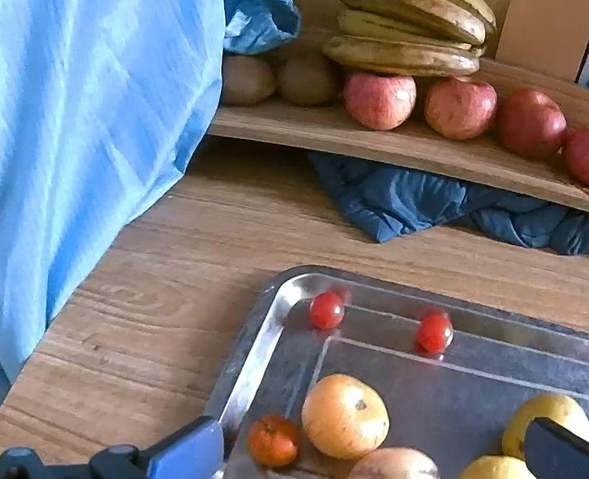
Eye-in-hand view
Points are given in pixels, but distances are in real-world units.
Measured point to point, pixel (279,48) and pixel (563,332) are three hundred sixty-four millimetres apart.
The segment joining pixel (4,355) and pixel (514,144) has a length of four hundred sixty-seven millimetres.
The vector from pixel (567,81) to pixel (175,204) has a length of four hundred nine millimetres.
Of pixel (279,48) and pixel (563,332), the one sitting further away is pixel (279,48).
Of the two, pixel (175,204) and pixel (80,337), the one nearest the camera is pixel (80,337).
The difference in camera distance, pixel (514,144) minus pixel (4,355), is ninety millimetres.
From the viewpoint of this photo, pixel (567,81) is four hundred ten millimetres away.
